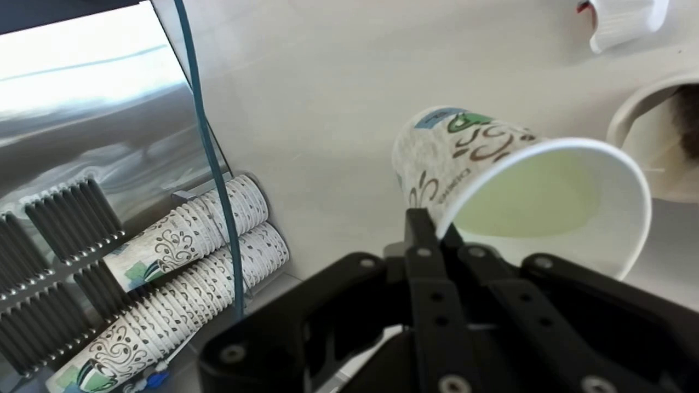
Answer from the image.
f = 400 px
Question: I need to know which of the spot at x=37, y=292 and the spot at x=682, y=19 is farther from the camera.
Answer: spot at x=37, y=292

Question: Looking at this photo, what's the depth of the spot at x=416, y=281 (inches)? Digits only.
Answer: 4.1

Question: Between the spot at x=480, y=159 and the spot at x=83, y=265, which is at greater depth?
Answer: spot at x=83, y=265

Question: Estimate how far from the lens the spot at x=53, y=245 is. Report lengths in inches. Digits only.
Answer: 22.2

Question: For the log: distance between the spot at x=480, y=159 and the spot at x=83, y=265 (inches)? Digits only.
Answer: 24.8

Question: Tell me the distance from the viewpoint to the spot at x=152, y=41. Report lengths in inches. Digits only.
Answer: 24.4

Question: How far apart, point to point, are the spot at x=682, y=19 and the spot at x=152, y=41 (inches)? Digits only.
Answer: 25.5

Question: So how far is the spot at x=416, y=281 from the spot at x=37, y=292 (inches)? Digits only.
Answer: 25.4

